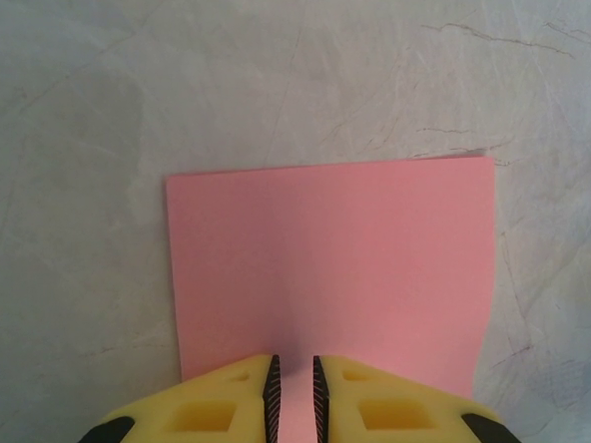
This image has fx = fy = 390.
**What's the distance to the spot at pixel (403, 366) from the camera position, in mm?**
Roughly 118 millimeters.

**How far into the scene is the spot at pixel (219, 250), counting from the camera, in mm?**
81 millimeters from the camera.

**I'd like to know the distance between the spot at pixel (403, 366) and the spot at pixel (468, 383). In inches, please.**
It's about 1.5 inches.

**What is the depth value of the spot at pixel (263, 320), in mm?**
Somewhere near 89 millimeters.

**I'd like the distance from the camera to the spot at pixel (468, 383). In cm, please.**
Looks like 13.9 centimeters.

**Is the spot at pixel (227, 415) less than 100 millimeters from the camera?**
yes

